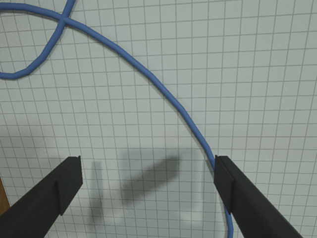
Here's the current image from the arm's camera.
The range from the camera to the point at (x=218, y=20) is 12.2 cm.
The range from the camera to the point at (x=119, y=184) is 16.7 cm.
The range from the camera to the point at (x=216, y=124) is 14.3 cm.
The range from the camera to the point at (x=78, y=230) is 18.8 cm.
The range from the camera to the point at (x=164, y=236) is 17.9 cm.
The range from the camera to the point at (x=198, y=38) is 12.7 cm.
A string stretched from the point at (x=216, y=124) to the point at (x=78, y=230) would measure 14.7 cm.
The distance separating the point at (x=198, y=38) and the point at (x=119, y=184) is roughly 11.7 cm.
